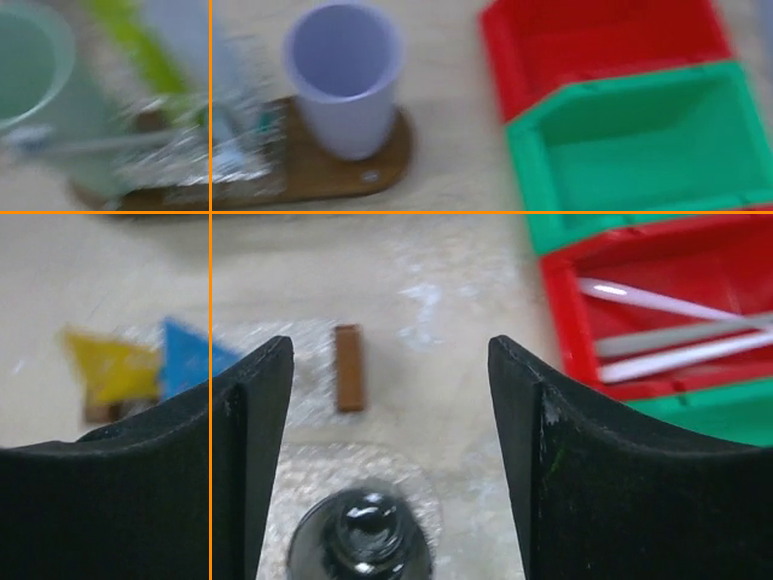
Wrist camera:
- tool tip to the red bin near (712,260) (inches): 15.2
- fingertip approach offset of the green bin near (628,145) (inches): 11.8
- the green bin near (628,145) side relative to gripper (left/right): right
